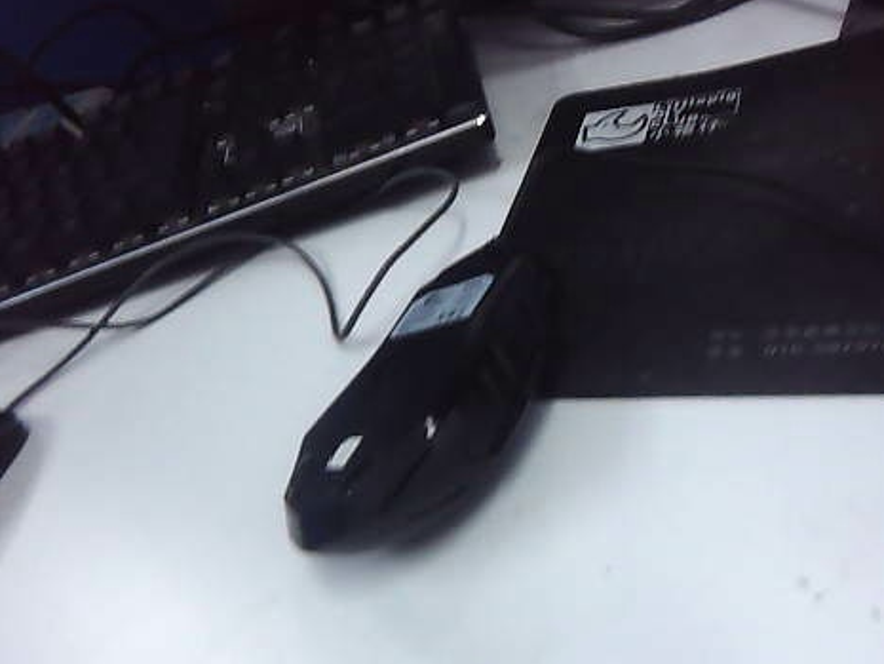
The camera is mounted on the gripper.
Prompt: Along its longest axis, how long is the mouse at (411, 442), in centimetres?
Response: 10.6 centimetres

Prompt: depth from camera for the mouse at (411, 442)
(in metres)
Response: 0.231 metres

